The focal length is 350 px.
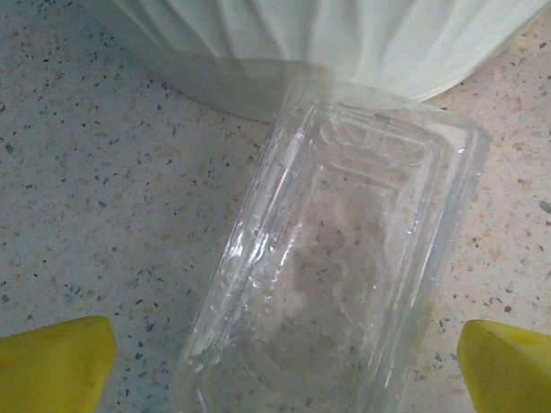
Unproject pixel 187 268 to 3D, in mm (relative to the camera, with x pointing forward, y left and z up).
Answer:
(145, 36, -26)

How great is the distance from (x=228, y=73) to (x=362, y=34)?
0.043 meters

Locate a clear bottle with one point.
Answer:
(334, 264)

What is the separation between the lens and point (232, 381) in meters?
0.135

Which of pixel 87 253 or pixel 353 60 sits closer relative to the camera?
pixel 353 60

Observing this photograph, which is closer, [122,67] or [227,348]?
[227,348]

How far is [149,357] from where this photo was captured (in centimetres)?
14.1

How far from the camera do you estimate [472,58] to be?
11.0 centimetres

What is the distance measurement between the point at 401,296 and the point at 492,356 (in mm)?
53

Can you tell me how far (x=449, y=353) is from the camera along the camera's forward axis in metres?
0.126

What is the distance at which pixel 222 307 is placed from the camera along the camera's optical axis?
5.53 inches

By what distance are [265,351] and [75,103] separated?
14.1cm

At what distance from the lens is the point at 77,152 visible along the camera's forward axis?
16.0 centimetres

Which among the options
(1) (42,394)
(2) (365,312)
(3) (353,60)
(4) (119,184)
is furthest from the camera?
(4) (119,184)

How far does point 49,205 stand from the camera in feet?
0.520

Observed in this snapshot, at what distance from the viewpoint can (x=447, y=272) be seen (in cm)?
13.1

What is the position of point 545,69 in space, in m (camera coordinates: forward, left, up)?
(0.137, -0.107, 0.054)

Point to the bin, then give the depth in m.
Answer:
(352, 39), 0.083 m

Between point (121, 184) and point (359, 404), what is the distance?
0.132 meters
